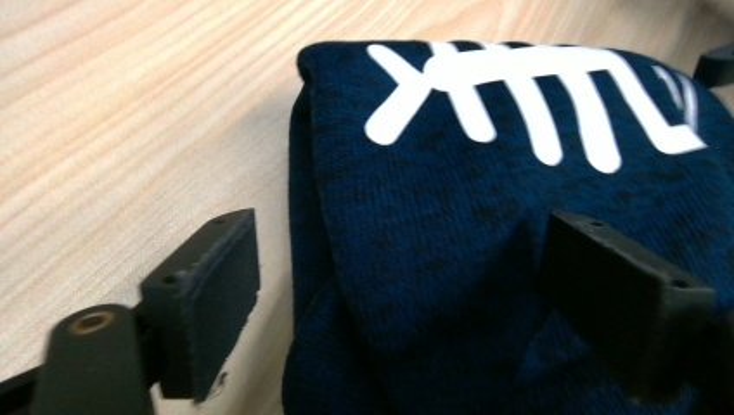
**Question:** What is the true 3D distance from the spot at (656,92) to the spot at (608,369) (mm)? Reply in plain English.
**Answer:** I'd say 105 mm.

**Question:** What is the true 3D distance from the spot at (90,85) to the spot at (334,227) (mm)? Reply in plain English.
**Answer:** I'd say 117 mm.

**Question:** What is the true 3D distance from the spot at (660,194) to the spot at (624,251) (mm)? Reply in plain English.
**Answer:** I'd say 51 mm.

